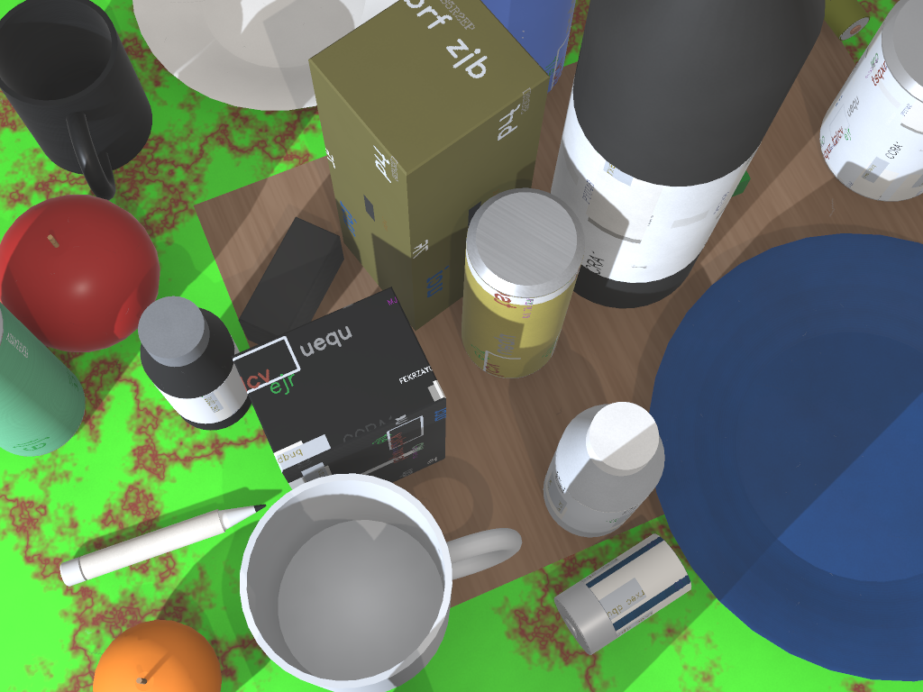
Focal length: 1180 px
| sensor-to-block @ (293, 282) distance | 0.623 m. |
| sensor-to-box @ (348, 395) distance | 0.515 m. |
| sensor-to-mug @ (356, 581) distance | 0.605 m. |
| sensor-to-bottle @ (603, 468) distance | 0.513 m. |
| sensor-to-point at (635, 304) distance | 0.652 m. |
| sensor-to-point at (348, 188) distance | 0.571 m. |
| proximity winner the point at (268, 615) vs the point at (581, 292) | The point at (268, 615). |
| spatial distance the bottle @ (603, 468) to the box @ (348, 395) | 0.115 m. |
